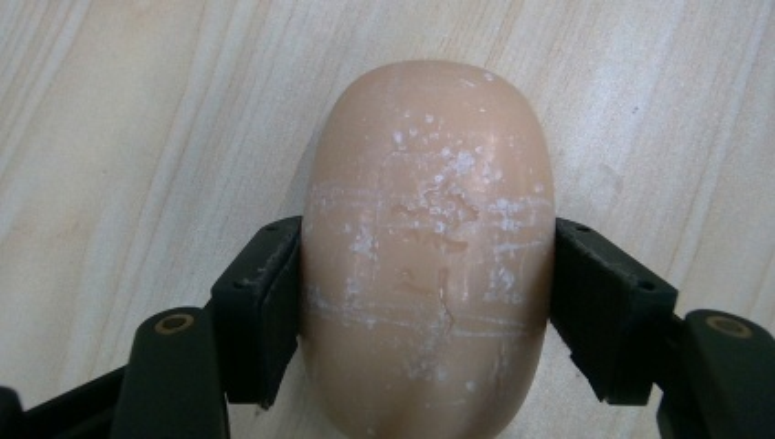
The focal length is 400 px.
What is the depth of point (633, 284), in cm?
6.6
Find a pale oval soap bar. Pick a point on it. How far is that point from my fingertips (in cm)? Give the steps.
Where the fingertips would meet: pixel (421, 246), depth ≈ 11.4 cm
Pale oval soap bar: pixel (428, 227), depth ≈ 7.2 cm
Ahead = object depth - fingertip depth = 7.2 - 11.4 = -4.2 cm
Right of the fingertips ≈ -0.2 cm
Down from the fingertips ≈ -0.6 cm
Straight-line distance = √(ahead² + right² + down²) = √((-4.2)² + (-0.2)² + (-0.6)²) = 4.2 cm
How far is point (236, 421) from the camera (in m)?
0.103
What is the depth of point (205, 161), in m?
0.111
